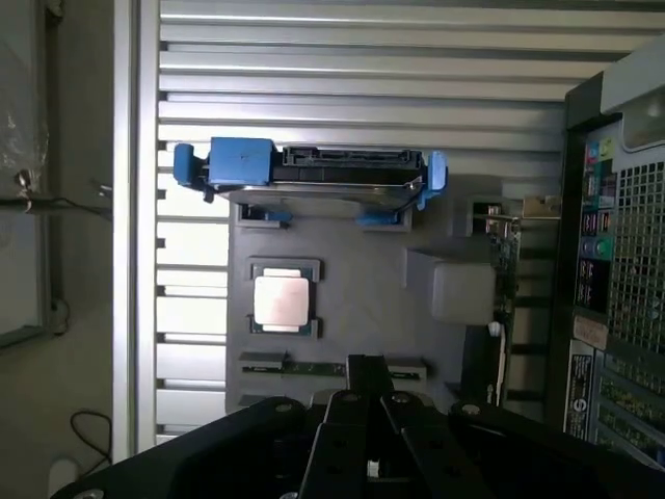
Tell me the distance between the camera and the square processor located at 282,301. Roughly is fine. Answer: The picture puts the square processor located at 282,301 at a depth of 32 cm.
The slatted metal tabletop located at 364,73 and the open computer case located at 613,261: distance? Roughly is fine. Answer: As the crow flies, the slatted metal tabletop located at 364,73 to the open computer case located at 613,261 is 23 cm.
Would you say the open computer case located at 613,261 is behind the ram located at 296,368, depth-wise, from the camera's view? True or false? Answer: false
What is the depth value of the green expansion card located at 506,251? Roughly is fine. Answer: The green expansion card located at 506,251 is at a depth of 26 cm.
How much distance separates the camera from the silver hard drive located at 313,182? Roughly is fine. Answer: The camera is separated from the silver hard drive located at 313,182 by 18 cm.
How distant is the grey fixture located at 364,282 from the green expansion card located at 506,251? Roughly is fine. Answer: The actual distance between the green expansion card located at 506,251 and the grey fixture located at 364,282 is close to 11 cm.
